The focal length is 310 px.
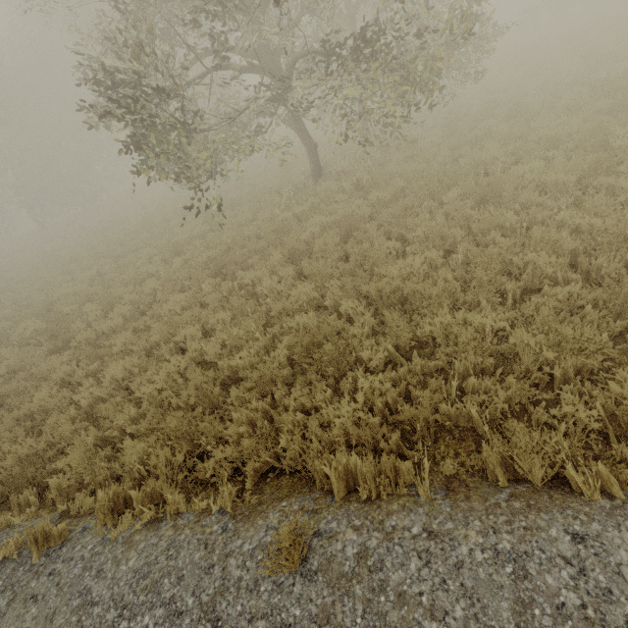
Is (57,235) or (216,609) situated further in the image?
(57,235)

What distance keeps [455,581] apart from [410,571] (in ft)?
1.04

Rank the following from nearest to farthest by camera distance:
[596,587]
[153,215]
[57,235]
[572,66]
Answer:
[596,587], [572,66], [153,215], [57,235]

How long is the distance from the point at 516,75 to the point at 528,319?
58.4ft

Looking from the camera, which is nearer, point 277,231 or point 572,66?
point 277,231

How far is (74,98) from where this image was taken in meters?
27.9

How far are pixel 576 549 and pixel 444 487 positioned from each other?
1032 millimetres

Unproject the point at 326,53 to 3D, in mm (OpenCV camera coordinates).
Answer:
(335, -7111, 8570)

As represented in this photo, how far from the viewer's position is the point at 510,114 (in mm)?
10297

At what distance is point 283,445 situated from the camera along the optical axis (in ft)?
12.7

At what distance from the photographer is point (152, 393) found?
5.54m

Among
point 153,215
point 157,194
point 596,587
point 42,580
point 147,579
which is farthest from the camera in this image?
point 157,194

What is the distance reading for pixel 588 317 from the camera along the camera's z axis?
3.85 metres

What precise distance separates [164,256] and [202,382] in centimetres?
867

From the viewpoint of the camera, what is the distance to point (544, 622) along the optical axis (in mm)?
2000

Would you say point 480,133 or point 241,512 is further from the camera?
point 480,133

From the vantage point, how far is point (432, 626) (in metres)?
2.14

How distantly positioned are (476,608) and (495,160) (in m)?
9.56

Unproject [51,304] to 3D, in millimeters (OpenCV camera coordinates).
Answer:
(-9607, -341, 11492)

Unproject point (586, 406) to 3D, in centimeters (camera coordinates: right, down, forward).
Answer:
(279, 95, 322)

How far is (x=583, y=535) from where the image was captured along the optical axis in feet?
7.44

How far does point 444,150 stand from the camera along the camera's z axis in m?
10.0
